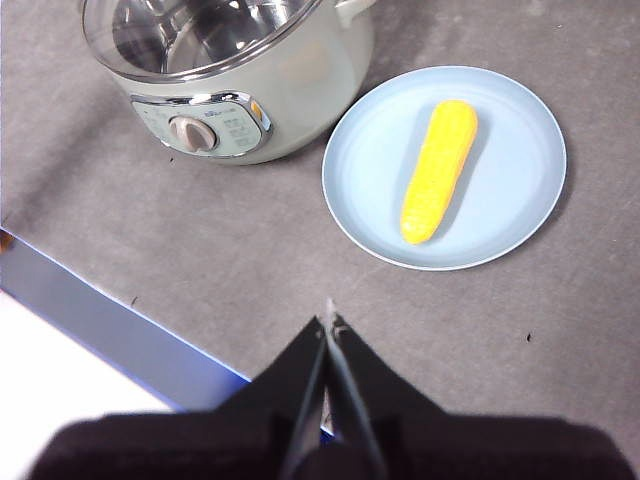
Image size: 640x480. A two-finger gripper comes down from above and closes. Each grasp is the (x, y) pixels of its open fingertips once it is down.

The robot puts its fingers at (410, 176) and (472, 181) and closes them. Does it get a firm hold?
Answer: Yes

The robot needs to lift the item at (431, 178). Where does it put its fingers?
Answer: [[407, 175], [472, 187]]

